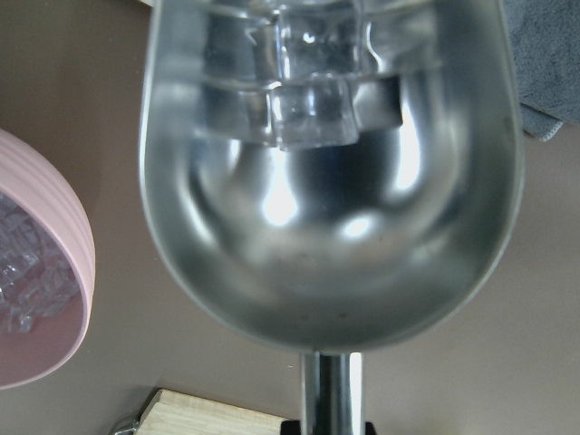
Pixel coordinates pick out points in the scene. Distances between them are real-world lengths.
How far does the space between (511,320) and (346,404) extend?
0.38 meters

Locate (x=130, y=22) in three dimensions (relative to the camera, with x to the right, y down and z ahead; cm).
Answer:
(-9.6, -11.7, 25.2)

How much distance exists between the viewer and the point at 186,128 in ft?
0.57

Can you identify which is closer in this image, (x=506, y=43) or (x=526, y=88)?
(x=506, y=43)

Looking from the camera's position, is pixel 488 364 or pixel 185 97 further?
pixel 488 364

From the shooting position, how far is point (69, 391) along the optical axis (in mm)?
449

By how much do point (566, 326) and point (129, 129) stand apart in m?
0.47

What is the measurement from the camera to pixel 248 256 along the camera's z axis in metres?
0.15

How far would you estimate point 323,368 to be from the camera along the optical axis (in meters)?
0.12

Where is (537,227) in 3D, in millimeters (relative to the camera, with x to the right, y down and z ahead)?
(213, 10, 362)

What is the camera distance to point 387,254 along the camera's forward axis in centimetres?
15.1

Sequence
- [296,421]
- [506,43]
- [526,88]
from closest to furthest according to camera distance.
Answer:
[296,421] < [506,43] < [526,88]

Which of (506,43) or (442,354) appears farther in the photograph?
(442,354)

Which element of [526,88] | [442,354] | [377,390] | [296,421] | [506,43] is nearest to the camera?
[296,421]

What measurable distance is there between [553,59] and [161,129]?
0.26 m

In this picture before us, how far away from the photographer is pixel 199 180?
168 millimetres

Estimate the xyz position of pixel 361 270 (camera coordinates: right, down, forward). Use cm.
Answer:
(2.4, 1.9, 14.5)

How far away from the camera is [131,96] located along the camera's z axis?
10.91 inches

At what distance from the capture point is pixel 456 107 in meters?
0.19

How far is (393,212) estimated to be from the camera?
160 mm

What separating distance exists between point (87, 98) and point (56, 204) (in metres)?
0.08
